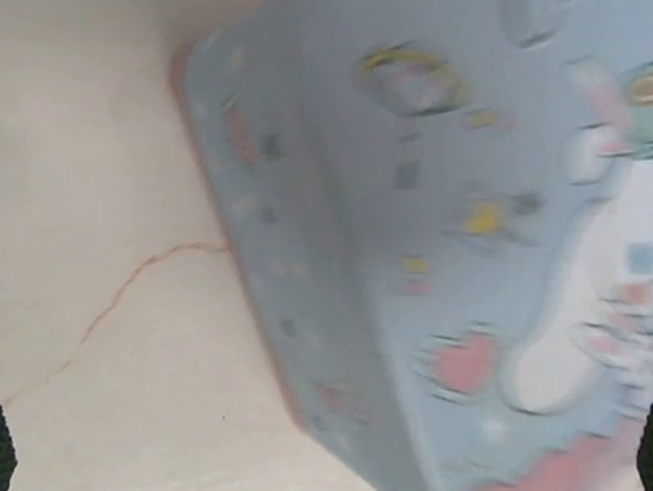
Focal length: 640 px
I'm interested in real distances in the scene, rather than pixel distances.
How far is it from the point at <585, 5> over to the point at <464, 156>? approx 4.6 centimeters
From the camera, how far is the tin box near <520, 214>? Approximately 13.0 centimeters.
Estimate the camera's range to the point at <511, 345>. Its depth is about 13.3 centimeters.
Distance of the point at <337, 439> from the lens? 17.2 centimeters.
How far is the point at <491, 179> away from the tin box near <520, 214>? Around 1.1 centimeters, point to point.
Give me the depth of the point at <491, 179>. About 12.5 centimeters.
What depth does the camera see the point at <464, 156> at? About 12.1 centimeters from the camera.
